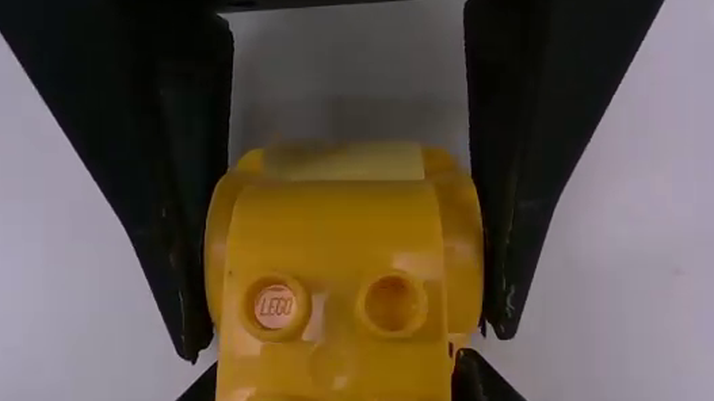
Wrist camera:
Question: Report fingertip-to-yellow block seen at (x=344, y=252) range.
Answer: 0.031 meters

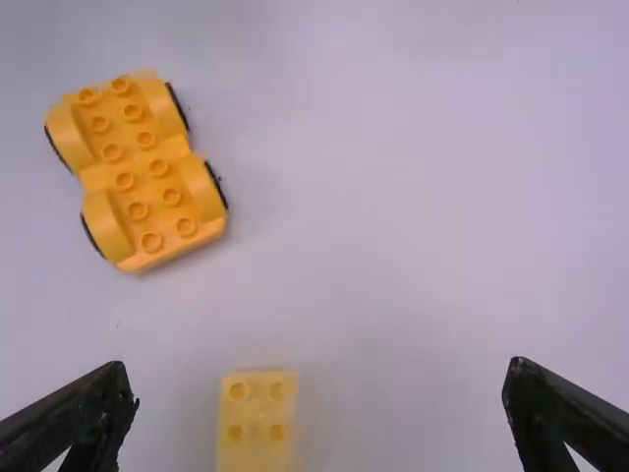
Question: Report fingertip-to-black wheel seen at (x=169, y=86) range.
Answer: 0.167 meters

